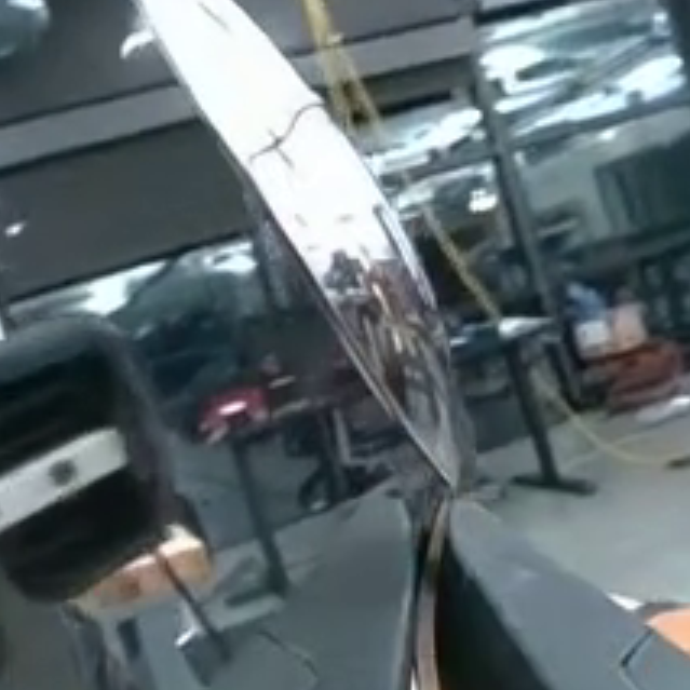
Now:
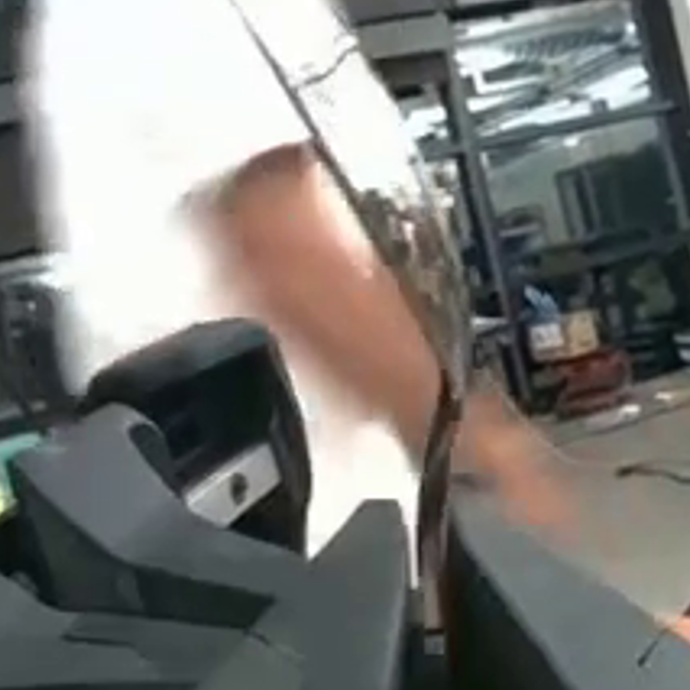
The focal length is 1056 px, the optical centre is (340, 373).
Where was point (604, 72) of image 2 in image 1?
[636, 64]
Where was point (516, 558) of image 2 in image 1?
on the gripper
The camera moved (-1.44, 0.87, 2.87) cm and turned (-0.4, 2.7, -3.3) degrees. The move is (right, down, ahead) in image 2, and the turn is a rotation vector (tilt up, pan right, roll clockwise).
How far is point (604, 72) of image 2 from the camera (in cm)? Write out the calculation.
Match in image 1: (636, 64)
Lens distortion: small
Corrected for the turn = (636, 64) rotated by (0.4, -2.7, 3.3) degrees = (601, 76)
Parallax in y = 76 - 72 = 4 px, too small to triangulate
Depth by eye ≈ 561.8 cm
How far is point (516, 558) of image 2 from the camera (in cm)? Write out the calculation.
Match in image 1: it moves with the camera, so can't triangulate
Depth by eye ≈ 8.9 cm
